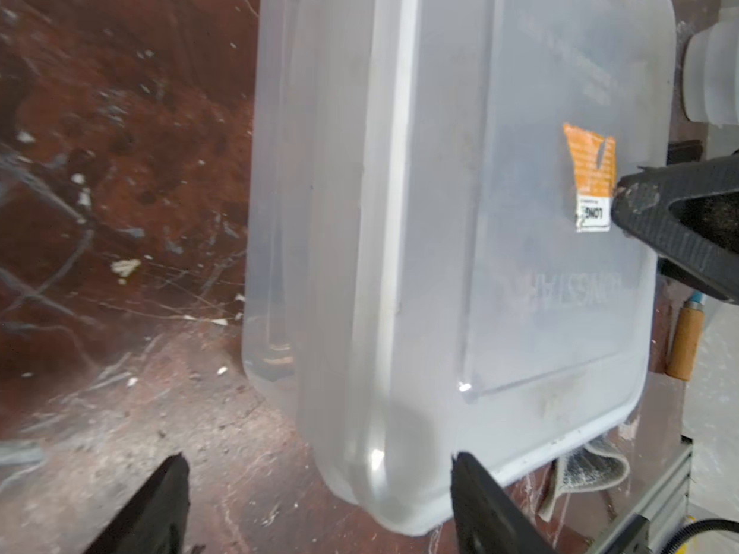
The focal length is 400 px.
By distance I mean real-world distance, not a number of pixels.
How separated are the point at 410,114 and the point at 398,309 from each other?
0.041 meters

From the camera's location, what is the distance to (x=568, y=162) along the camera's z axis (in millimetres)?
137

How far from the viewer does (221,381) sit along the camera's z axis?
0.146m

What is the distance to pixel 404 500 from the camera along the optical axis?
0.101 m

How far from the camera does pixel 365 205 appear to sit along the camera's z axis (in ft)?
0.289

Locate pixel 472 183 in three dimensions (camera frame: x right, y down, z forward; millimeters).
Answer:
(26, -23, 107)

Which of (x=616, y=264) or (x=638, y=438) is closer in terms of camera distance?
(x=616, y=264)

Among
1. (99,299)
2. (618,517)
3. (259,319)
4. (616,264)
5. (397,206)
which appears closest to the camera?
(397,206)

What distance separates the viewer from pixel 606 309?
6.51 inches

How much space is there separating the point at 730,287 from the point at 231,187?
0.168 m

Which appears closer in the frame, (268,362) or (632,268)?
(268,362)

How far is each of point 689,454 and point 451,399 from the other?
2.468 feet

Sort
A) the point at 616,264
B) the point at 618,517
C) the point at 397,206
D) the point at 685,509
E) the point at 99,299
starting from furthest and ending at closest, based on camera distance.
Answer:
the point at 685,509, the point at 618,517, the point at 616,264, the point at 99,299, the point at 397,206

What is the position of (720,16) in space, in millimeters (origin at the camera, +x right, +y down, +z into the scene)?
(469, -333, 581)

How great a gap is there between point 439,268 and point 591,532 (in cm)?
44.6

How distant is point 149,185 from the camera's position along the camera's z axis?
120 mm

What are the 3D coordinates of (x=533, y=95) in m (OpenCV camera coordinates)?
(0.047, -0.050, 0.121)

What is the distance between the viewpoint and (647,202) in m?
0.144

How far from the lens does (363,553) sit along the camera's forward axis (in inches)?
8.31

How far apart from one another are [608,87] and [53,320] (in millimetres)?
197

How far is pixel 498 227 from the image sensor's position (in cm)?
11.7

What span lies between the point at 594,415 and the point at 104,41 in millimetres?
207

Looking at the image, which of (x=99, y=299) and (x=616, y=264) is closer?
(x=99, y=299)
